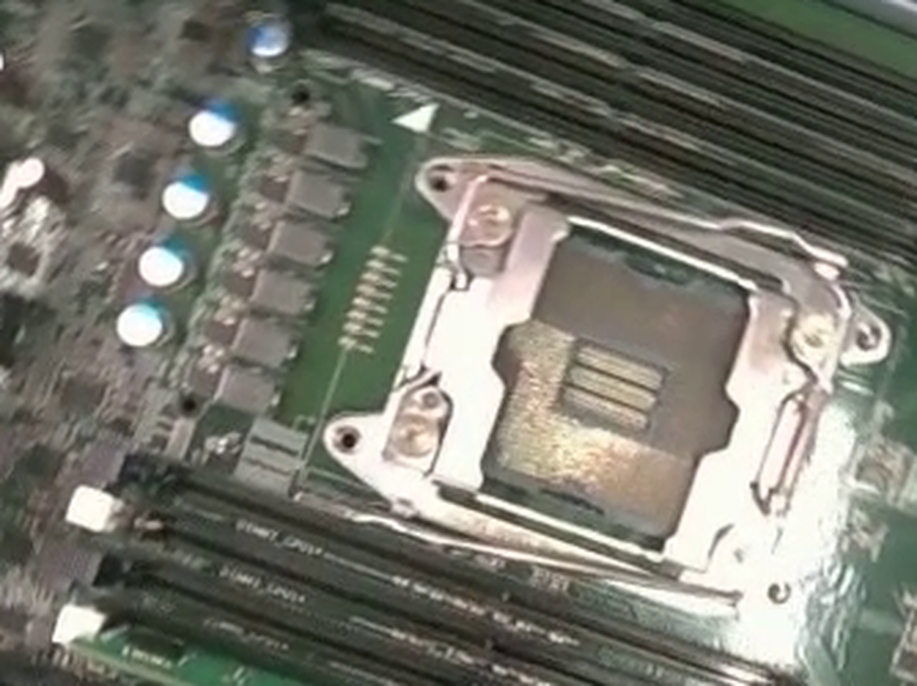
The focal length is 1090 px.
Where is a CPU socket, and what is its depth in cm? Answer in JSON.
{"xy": [624, 360], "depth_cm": 22.3}
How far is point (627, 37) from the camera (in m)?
0.220
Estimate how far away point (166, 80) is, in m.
0.220
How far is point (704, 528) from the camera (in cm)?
22.1
